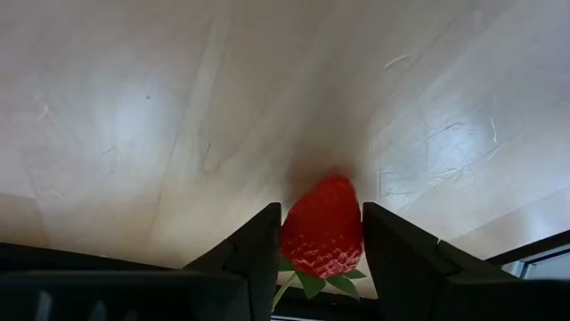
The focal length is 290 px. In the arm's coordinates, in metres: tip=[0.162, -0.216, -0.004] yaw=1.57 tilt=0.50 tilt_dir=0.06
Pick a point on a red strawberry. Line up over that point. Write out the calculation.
Red strawberry: at (322, 234)
Where the gripper would land: (314, 213)
Offset right in the picture ≈ 0.002 m
Offset up in the picture ≈ 0.004 m
Picture right, in the arm's axes = (cos(yaw), sin(yaw)) = (cos(1.57), sin(1.57)) = (0.001, 1.000)
Picture up, in the arm's axes = (-sin(yaw), cos(yaw)) = (-1.000, 0.001)
Move = offset right · picture right + offset up · picture up = 0.002 · (0.001, 1.000) + 0.004 · (-1.000, 0.001) = (-0.004, 0.002) m
New position = tip + move = (0.162, -0.216) + (-0.004, 0.002) = (0.158, -0.214) m
Distance to move = √((-0.004)² + 0.002²) = 0.004 m
Already lined up (within 0.02 m)? 0.004 < 0.02, so yes
